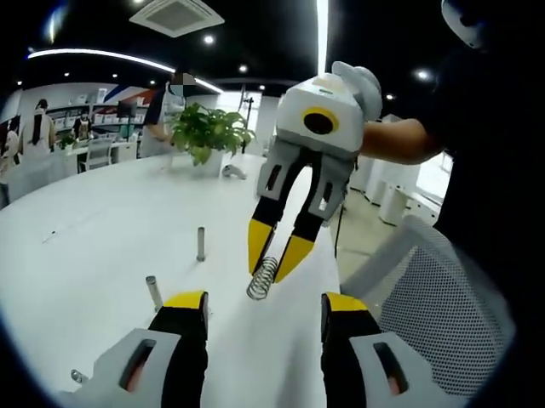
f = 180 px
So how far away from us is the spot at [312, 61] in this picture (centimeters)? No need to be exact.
276 cm
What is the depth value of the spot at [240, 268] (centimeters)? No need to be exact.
28 cm
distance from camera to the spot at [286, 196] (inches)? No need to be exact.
7 in
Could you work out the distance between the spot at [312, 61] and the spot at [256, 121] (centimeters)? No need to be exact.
250 cm
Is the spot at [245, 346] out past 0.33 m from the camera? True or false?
False
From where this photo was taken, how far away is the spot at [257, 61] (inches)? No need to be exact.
124 in
